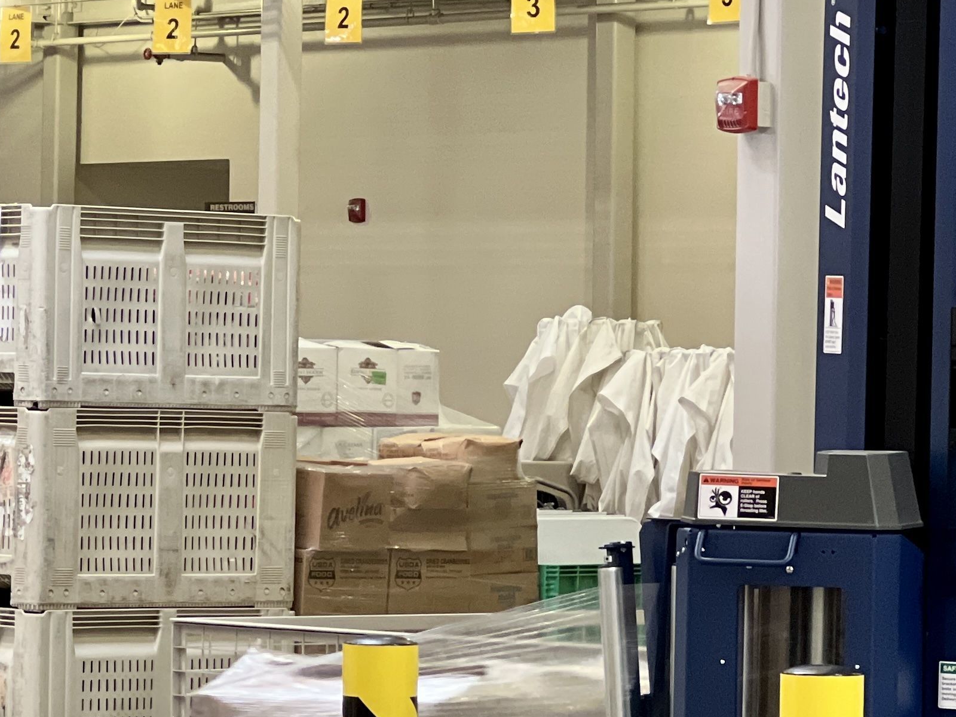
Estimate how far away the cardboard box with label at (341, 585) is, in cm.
1225.8
